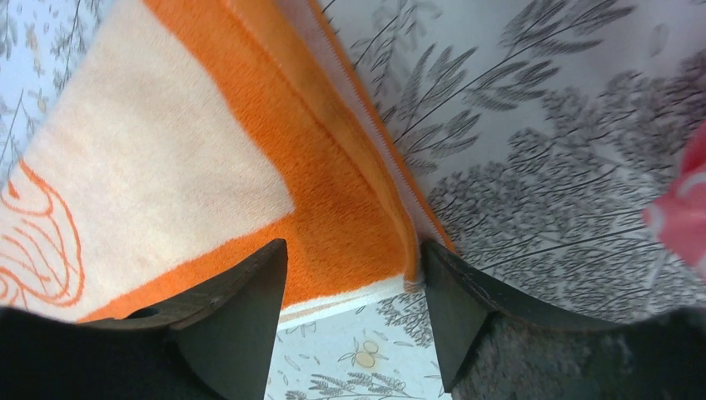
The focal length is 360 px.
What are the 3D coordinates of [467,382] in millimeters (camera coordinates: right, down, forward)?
(28, 44, 90)

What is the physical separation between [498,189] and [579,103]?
3.7 cm

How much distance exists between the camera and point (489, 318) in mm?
75

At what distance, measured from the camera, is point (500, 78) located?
118 mm

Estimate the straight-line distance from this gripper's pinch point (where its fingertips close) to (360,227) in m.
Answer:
0.014

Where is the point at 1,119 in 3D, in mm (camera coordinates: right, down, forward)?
(-261, -63, 264)

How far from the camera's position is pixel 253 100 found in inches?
6.19

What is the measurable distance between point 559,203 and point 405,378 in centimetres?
12.0

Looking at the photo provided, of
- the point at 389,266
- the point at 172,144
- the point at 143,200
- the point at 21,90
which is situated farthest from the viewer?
the point at 21,90

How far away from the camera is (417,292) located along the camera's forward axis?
165mm

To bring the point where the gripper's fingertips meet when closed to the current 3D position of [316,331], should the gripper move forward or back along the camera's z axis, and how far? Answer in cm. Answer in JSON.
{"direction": "forward", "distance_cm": 5.4}

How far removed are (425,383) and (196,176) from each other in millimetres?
160

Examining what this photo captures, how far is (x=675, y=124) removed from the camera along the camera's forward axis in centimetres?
10.3

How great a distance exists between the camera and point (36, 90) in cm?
23.2

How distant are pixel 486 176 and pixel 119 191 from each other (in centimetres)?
21.5

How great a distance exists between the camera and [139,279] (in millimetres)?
252

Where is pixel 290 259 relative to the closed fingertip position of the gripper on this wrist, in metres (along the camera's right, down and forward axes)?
(-0.033, 0.011, 0.034)

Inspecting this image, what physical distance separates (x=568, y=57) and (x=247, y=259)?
0.119 m

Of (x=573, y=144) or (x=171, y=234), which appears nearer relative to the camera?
(x=573, y=144)

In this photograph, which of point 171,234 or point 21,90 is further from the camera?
point 21,90

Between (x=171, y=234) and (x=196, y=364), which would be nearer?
(x=196, y=364)

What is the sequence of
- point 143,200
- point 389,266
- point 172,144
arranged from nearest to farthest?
point 389,266
point 172,144
point 143,200

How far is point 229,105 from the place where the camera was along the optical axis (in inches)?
6.44

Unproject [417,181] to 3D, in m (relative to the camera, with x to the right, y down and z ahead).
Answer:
(0.024, -0.009, 0.144)

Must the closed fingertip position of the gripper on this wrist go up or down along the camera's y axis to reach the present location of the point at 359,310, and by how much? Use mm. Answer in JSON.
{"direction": "down", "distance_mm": 37}

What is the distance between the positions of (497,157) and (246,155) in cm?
11.0

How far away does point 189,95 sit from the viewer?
0.566 feet
